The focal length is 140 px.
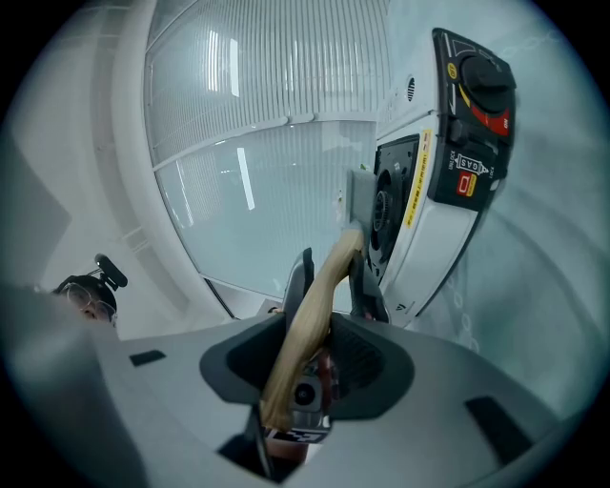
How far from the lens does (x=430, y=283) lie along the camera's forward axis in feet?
0.391

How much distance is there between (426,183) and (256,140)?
66.4 centimetres

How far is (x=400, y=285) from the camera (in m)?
0.136

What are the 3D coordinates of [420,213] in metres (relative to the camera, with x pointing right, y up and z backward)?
(0.088, 0.024, -0.094)

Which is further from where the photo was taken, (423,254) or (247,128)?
(247,128)

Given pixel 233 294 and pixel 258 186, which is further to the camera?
pixel 233 294

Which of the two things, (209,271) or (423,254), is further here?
(209,271)

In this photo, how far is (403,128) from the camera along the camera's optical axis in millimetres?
108

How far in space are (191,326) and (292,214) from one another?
2.702m

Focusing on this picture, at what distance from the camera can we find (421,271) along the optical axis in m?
0.116

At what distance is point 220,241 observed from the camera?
3.073 feet

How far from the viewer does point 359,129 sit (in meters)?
0.409

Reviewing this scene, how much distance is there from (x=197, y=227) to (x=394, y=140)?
4.037 ft

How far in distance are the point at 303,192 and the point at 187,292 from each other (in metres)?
2.498

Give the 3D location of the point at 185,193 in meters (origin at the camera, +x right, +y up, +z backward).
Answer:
(-0.847, 0.355, -0.788)

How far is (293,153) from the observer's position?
0.521 metres

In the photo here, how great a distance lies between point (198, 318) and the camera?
1.909 meters
